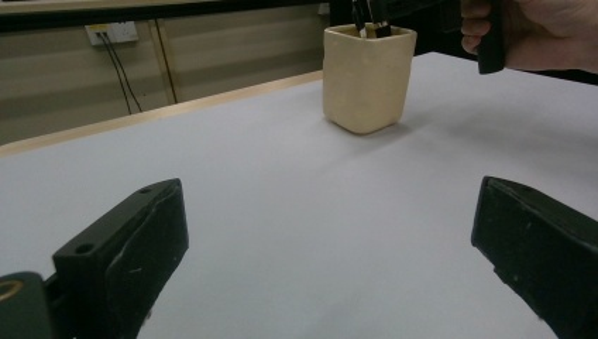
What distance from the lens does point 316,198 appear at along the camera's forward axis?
10.62 inches

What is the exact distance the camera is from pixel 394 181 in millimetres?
289

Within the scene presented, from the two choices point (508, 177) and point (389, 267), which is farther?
point (508, 177)

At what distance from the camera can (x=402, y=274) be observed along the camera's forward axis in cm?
20.3

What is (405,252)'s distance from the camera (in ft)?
0.718

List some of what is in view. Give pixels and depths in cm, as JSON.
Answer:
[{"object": "cream square cup", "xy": [367, 78], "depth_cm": 31.9}]

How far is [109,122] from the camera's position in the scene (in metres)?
0.450

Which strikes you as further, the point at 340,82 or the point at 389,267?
the point at 340,82

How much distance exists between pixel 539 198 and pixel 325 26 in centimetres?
198.6

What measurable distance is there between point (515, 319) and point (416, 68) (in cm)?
50.8

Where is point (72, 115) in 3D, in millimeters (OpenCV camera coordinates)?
(-919, -221, 1227)

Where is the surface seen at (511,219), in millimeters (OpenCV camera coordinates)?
(55, 13, 78)

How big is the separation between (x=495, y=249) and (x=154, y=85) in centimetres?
153.7

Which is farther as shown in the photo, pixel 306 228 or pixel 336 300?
pixel 306 228

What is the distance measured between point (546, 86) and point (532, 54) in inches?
10.17

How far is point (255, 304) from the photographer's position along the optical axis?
0.187 m

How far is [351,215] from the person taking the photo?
251mm

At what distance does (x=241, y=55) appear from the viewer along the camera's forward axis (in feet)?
5.257
